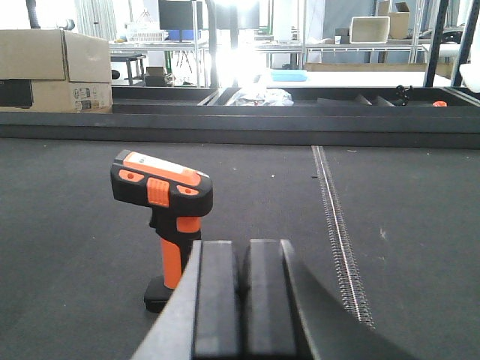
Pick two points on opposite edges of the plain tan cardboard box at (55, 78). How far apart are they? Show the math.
Physical size: about 21.9 cm
Edges: (55, 30), (55, 111)
Size in the image = 111 - 30 = 81 px
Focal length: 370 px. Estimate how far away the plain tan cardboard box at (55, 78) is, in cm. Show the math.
Distance from the camera = focal length * physical size / size in the image = 370 * 21.9 / 81 = 100.0 cm
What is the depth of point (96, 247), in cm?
56.5
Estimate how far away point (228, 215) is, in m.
0.650
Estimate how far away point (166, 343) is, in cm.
7.5
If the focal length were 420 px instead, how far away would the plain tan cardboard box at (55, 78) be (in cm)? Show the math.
Distance from the camera = focal length * physical size / size in the image = 420 * 21.9 / 81 = 113.6 cm
